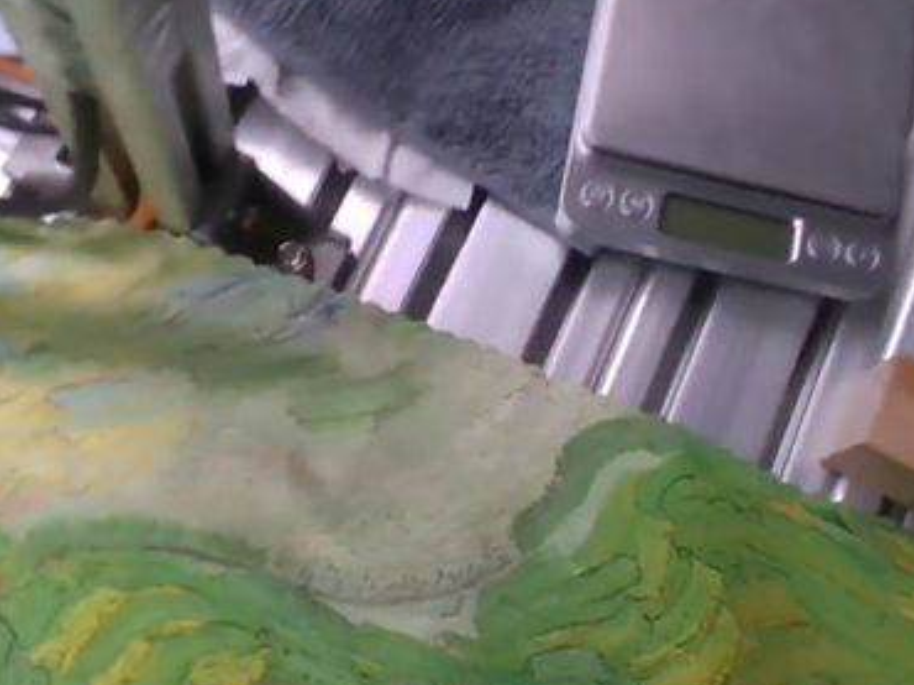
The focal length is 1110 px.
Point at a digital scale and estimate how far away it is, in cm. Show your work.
Location: (752, 65)
Opposite edges: (582, 98), (906, 137)
Size in the image = sqrt((906 - 582)**2 + (137 - 98)**2) = 326 px
Actual size ~ 10.3 cm
Distance = focal length * actual size / size in the image = 1110 * 10.3 / 326 = 35.1 cm
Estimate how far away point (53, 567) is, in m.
0.304
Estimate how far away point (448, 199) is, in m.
0.345
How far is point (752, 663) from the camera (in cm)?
32.7
